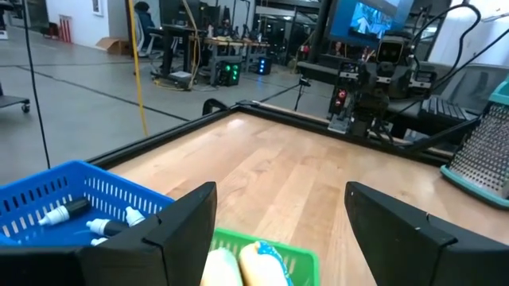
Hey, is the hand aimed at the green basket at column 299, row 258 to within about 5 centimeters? No
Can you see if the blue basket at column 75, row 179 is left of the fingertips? Yes
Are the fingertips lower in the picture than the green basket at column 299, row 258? No
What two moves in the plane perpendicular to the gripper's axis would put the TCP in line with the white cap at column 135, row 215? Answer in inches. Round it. 6 inches to the left, then 5 inches down
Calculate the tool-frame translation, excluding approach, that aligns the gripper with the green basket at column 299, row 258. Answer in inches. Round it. 1 inch to the right, 5 inches down
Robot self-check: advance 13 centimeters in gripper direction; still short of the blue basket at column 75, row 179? Yes
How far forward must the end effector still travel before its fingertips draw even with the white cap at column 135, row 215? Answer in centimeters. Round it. Around 14 centimeters
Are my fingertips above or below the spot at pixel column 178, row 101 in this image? Below
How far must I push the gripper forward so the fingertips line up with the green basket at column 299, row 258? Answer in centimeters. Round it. Around 9 centimeters
